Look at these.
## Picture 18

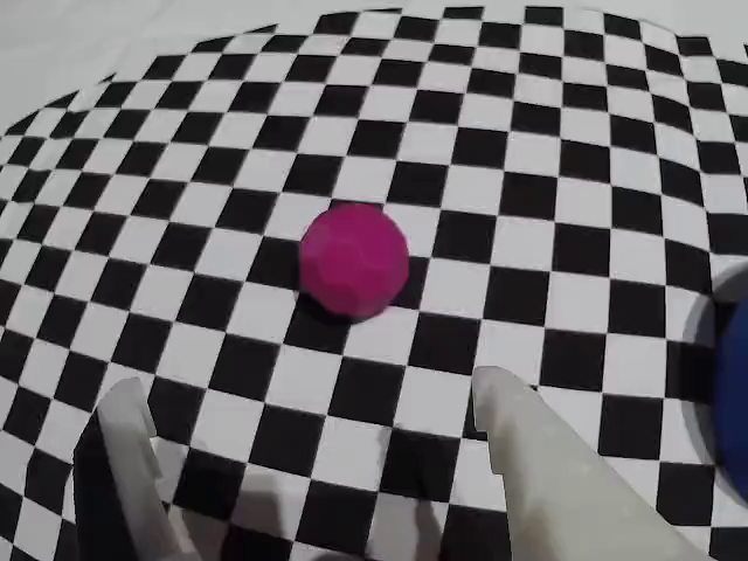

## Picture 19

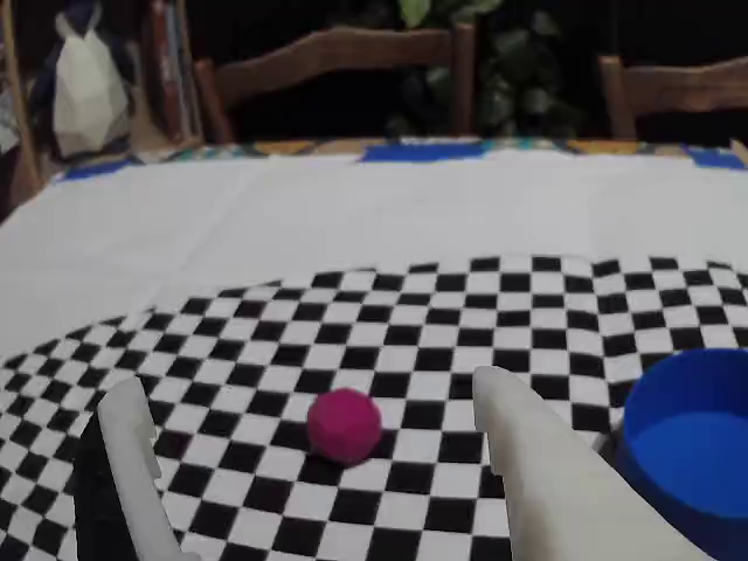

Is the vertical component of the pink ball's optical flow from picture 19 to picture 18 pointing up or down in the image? Up.
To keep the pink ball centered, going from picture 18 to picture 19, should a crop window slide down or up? Down.
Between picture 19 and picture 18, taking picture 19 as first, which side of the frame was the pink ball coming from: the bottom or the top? The bottom.
